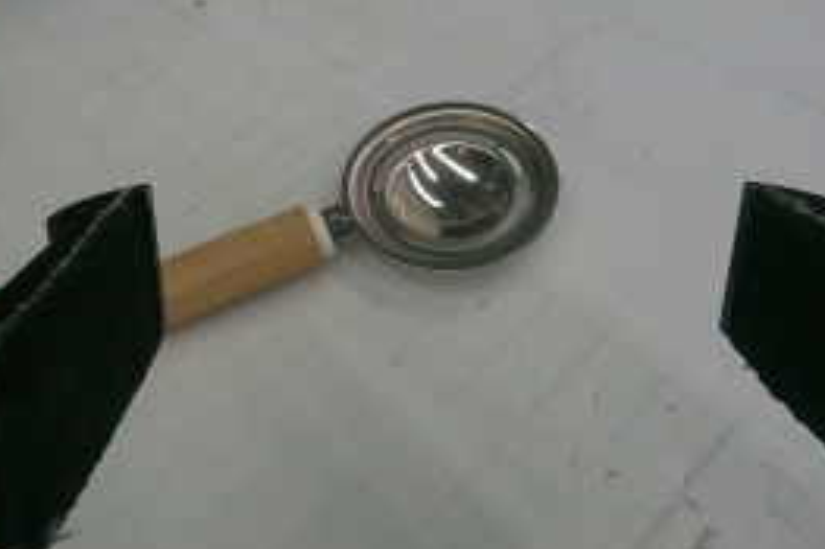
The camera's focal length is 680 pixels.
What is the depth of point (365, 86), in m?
0.286
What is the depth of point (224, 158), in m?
0.266
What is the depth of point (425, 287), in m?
0.215
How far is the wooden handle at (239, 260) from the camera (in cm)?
20.4
